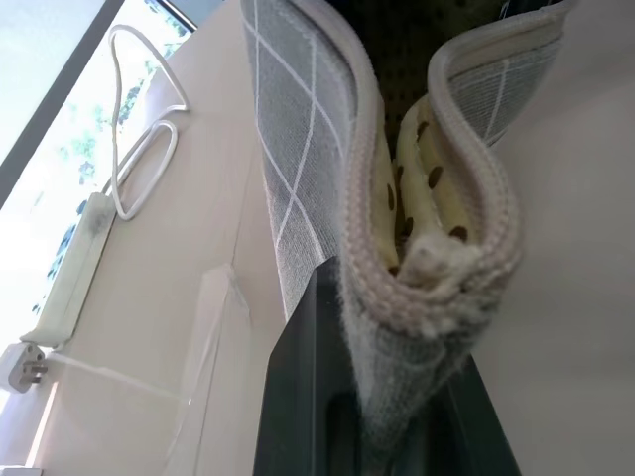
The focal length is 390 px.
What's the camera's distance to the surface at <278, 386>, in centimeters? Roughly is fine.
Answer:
6 cm, roughly.
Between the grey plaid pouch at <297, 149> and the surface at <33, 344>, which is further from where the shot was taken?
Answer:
The surface at <33, 344> is the farther one.
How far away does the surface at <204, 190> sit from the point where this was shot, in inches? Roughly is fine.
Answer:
13 in.
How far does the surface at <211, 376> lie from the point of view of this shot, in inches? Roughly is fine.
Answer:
Around 8 in.
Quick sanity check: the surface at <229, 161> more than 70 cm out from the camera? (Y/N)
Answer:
N
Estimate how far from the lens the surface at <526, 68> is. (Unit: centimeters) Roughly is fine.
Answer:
Depth: 10 cm.
